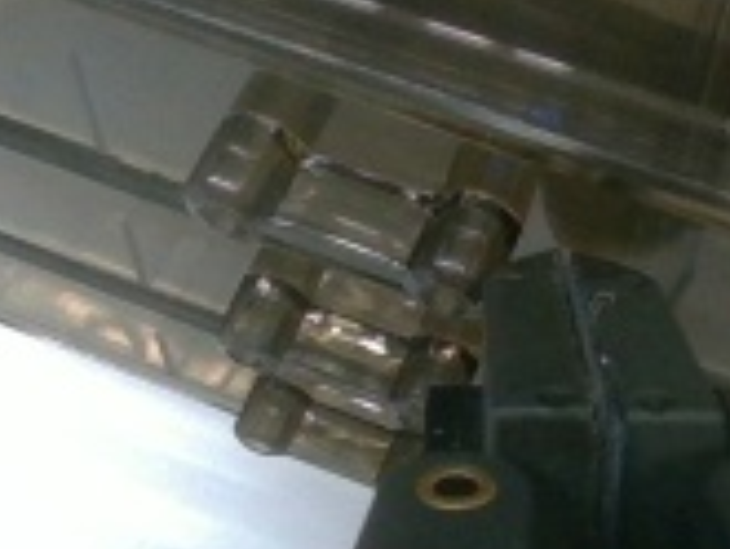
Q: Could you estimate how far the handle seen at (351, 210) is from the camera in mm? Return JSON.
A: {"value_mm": 109}
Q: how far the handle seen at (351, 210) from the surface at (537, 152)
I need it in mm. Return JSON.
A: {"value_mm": 24}
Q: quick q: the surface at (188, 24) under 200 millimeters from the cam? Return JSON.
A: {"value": true}
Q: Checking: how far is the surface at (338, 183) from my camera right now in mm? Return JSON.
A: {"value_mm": 109}
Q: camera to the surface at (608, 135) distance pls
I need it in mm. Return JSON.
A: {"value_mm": 91}
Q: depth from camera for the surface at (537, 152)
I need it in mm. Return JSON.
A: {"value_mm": 94}
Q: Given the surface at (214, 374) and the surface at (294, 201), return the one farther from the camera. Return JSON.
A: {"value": "surface at (214, 374)"}
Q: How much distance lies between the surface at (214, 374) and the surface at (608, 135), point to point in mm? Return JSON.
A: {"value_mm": 102}
